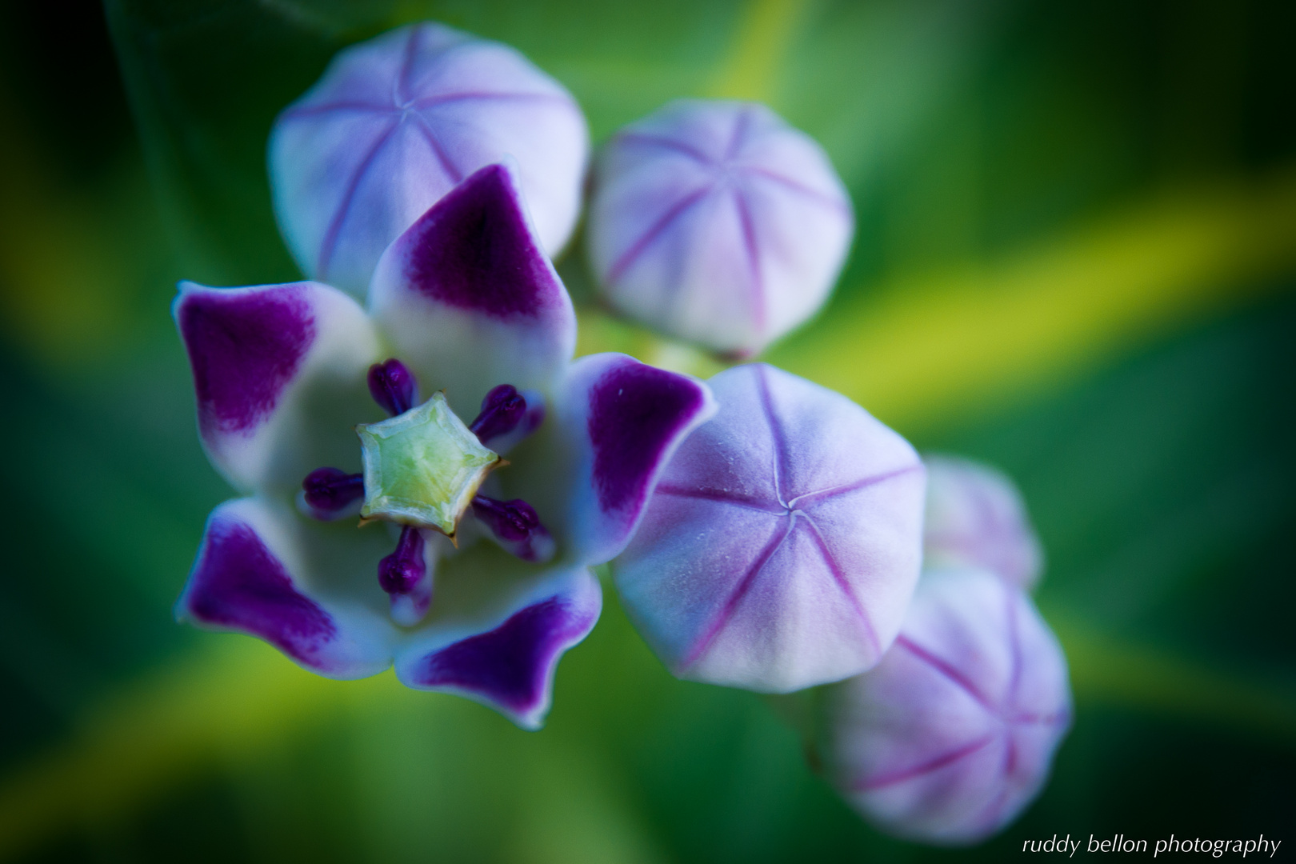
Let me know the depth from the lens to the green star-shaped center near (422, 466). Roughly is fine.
3 inches
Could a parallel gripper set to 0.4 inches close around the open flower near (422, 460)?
no
